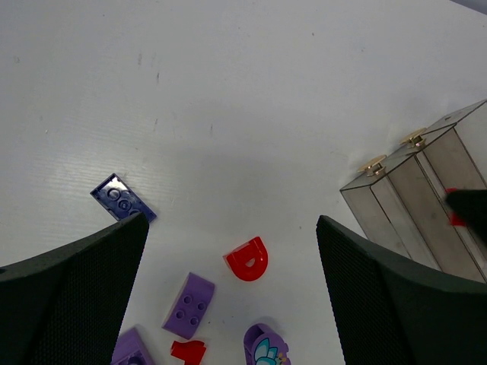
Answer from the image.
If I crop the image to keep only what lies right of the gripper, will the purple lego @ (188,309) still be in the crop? no
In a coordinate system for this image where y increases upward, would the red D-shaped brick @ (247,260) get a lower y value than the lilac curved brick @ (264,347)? no
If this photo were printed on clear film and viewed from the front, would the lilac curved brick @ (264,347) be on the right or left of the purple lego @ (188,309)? right
